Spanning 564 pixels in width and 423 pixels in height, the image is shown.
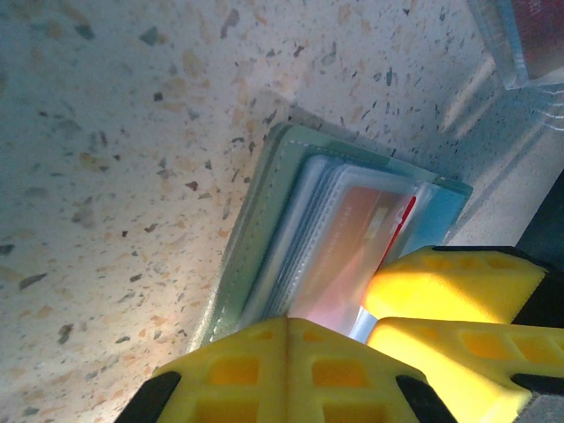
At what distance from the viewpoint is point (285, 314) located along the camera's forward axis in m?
0.096

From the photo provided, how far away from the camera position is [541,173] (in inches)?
15.07

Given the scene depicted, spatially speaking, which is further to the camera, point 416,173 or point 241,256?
point 416,173

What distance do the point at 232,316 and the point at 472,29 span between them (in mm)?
121

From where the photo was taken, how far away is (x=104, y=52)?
0.046 metres

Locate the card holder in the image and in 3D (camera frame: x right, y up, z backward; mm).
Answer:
(256,229), at (-6, -4, -80)

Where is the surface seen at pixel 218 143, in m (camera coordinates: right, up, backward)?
(-0.012, 0.013, -0.066)

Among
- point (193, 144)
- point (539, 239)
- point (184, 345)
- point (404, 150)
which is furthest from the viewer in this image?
point (539, 239)

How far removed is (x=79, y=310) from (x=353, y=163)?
0.071 metres

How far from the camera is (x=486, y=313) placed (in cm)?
12.7

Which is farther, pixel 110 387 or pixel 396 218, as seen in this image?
pixel 396 218

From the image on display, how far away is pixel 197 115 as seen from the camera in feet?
0.199

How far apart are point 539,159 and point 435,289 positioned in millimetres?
294

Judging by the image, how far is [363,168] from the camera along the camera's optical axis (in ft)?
0.307

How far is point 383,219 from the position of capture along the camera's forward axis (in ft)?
0.387

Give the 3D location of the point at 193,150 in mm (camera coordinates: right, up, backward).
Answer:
(-16, 11, -63)

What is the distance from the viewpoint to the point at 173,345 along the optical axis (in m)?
0.085

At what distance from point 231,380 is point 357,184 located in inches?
2.25
